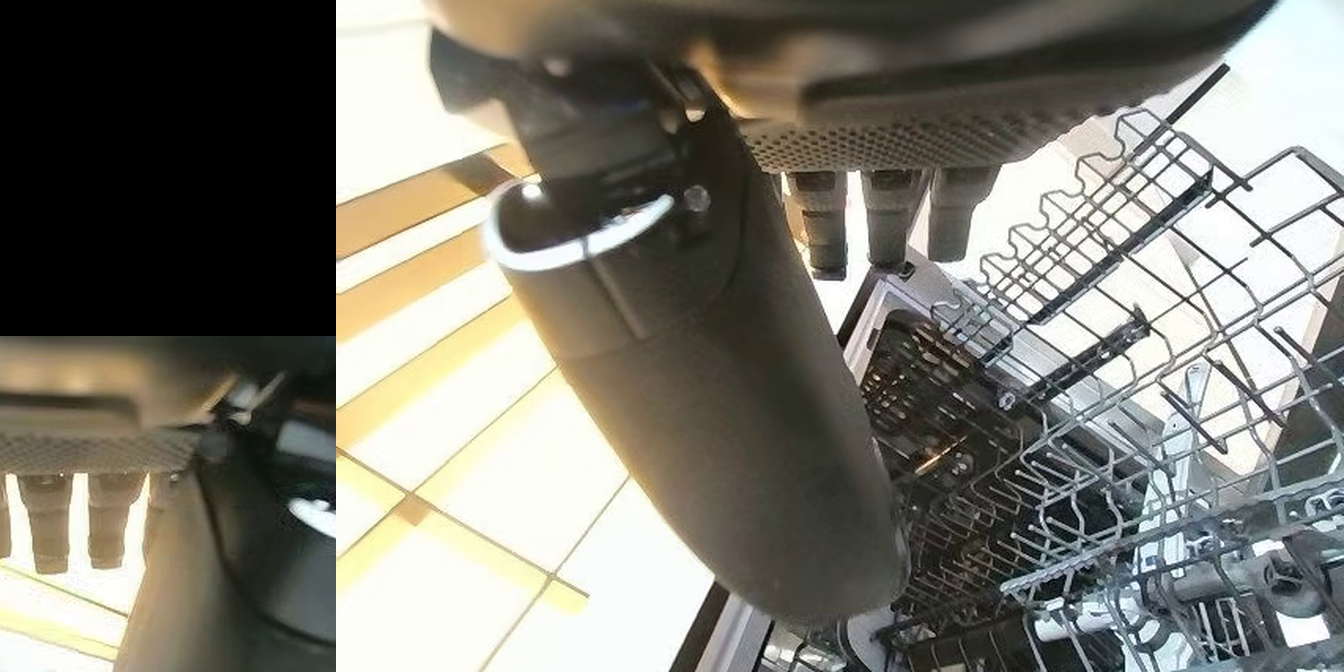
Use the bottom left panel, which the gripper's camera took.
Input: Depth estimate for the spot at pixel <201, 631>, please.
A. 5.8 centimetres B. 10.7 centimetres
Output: A
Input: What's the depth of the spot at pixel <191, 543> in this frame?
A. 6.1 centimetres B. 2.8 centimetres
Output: A
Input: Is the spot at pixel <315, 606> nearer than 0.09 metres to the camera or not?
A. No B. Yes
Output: B
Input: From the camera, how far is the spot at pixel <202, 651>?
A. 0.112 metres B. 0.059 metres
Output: B
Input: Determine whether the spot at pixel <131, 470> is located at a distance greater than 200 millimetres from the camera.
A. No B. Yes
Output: A
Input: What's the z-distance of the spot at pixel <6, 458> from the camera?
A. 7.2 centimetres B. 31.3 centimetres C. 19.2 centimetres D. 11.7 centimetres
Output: A
